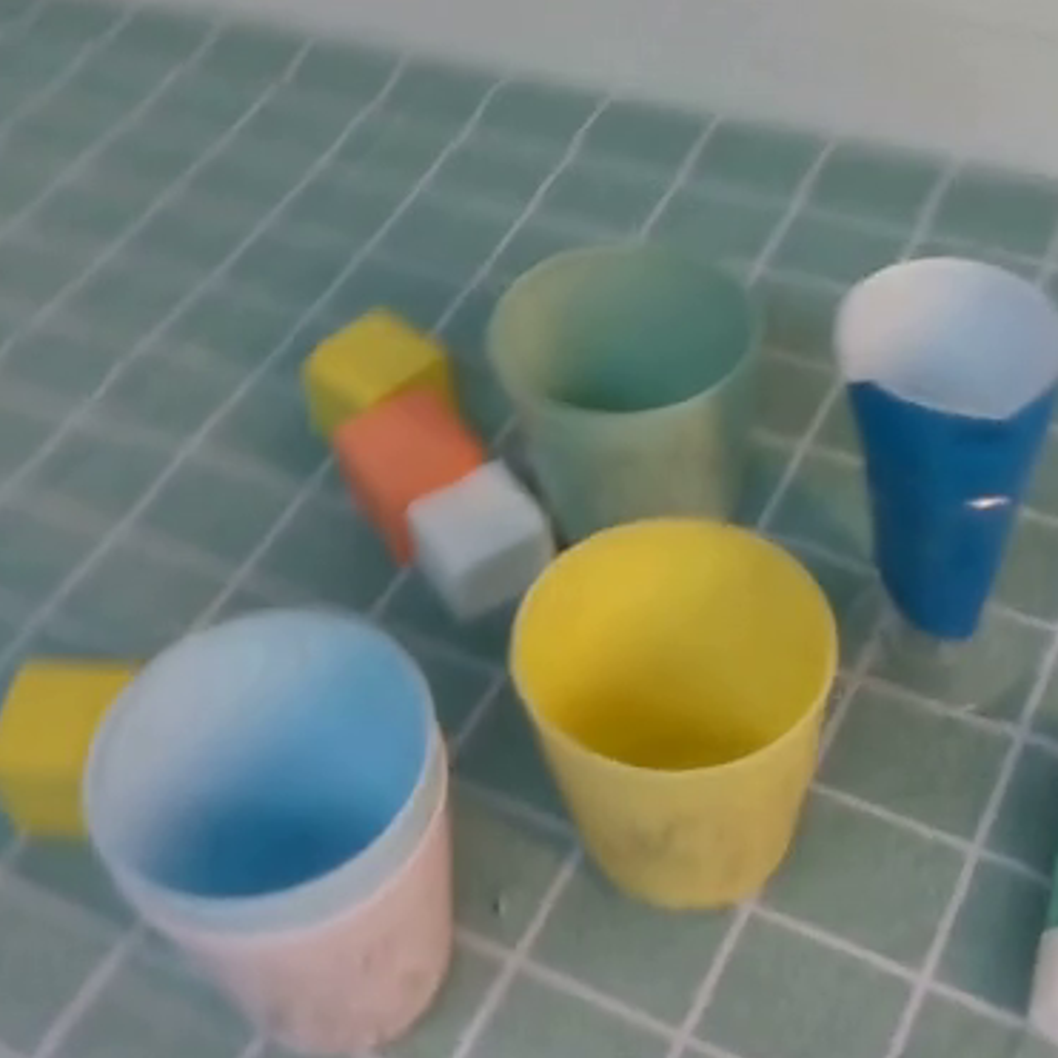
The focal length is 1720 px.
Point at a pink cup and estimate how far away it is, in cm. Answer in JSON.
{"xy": [357, 951], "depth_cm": 38.8}
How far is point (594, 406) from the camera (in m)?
0.560
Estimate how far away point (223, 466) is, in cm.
59.8
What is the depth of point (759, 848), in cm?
43.9
